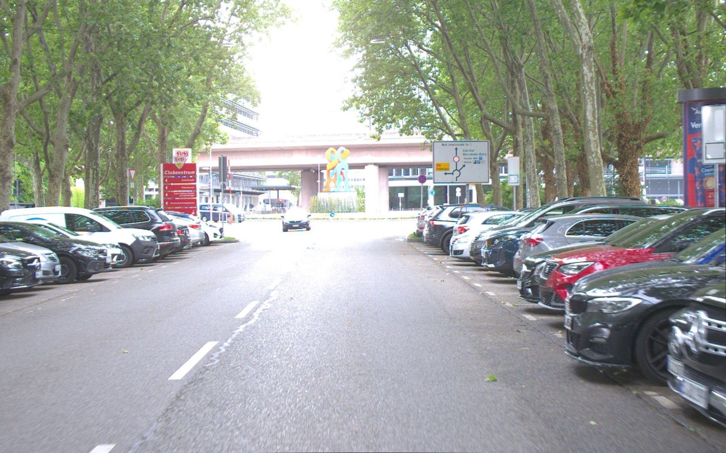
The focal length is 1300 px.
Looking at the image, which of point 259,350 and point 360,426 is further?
point 259,350

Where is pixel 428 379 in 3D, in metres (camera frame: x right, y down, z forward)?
(0.60, 1.39, 11.47)

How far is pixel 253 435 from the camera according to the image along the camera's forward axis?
8590mm

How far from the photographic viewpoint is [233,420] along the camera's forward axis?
9170mm

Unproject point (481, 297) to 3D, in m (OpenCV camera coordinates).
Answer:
(2.00, 1.24, 21.41)

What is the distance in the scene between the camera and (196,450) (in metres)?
8.05

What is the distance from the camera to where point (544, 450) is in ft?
26.6

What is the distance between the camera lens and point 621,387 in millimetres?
10997

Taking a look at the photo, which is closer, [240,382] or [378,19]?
[240,382]

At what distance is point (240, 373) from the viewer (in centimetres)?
1177

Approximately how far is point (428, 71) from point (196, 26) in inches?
488

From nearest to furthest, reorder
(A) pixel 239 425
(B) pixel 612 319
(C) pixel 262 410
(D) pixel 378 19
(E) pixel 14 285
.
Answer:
(A) pixel 239 425 → (C) pixel 262 410 → (B) pixel 612 319 → (E) pixel 14 285 → (D) pixel 378 19

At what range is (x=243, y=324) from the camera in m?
16.7

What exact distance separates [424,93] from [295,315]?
60.6 meters

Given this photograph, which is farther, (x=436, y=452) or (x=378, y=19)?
(x=378, y=19)

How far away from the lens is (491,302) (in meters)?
20.6

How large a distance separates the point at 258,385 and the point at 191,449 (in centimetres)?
284

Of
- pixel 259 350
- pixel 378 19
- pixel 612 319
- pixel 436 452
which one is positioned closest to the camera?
pixel 436 452

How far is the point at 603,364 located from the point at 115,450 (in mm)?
4545

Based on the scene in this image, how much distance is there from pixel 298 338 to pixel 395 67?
51162 mm

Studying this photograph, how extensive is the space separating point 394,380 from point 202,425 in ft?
8.74

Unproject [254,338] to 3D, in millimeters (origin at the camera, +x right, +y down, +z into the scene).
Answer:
(-1223, 1335, 14986)

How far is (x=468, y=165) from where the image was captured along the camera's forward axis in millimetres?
57230
